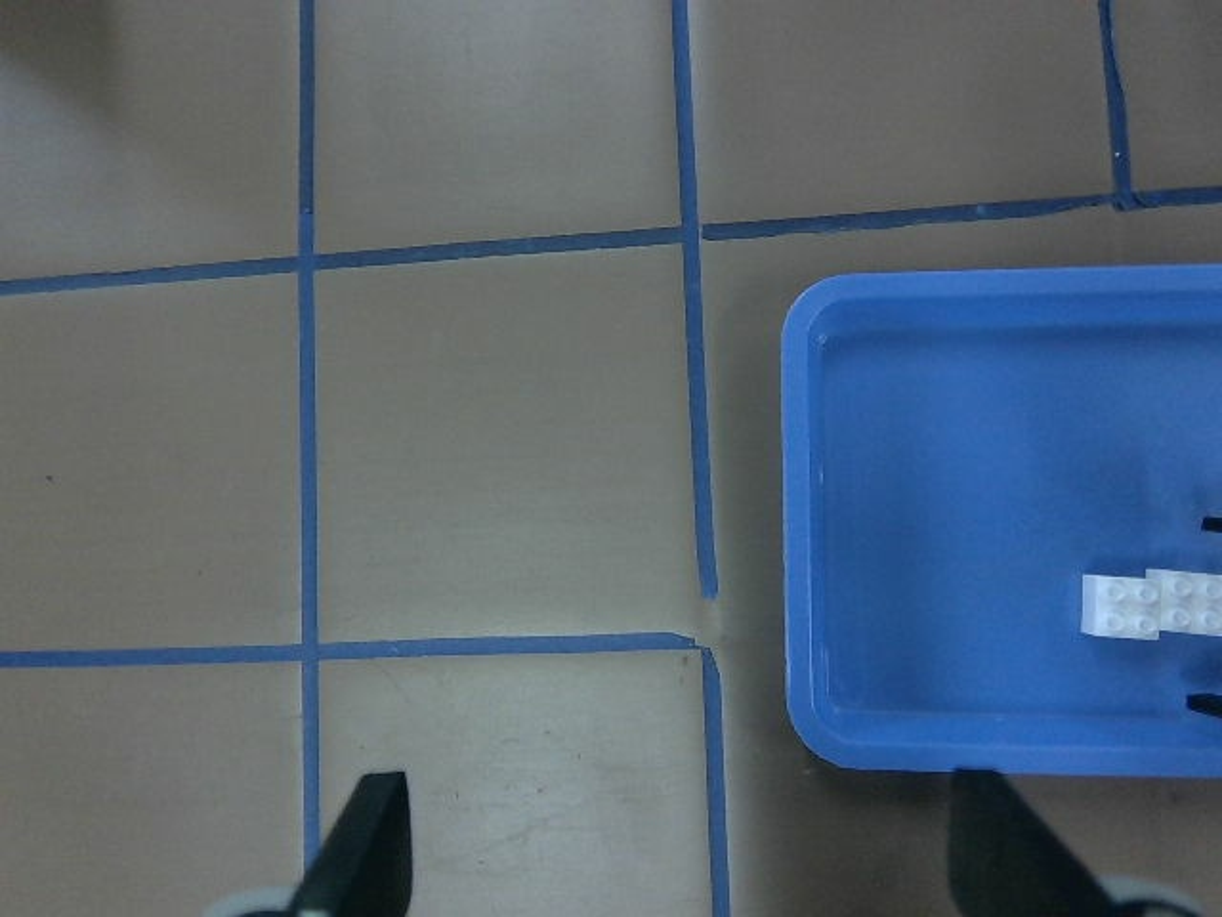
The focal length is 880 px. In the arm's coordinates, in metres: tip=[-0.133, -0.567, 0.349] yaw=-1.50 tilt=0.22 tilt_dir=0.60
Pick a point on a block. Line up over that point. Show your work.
Block: pixel (1117, 602)
Where the gripper would land: (708, 612)
Error right in the image ~ 0.216 m
Error up in the image ~ 0.008 m
Image right, in the arm's axes = (cos(yaw), sin(yaw)) = (cos(-1.50), sin(-1.50)) = (0.071, -0.997)
Image up, in the arm's axes = (-sin(yaw), cos(yaw)) = (0.997, 0.071)
Move = error right * image right + error up * image up = 0.216 * (0.071, -0.997) + 0.008 * (0.997, 0.071) = (0.023, -0.215) m
Goal = tip + move = (-0.133, -0.567) + (0.023, -0.215) = (-0.110, -0.782) m
Length of the move = sqrt(0.023**2 + (-0.215)**2) = 0.216 m
Lined up to begin with (within 0.02 m)? 0.216 >= 0.02, so no
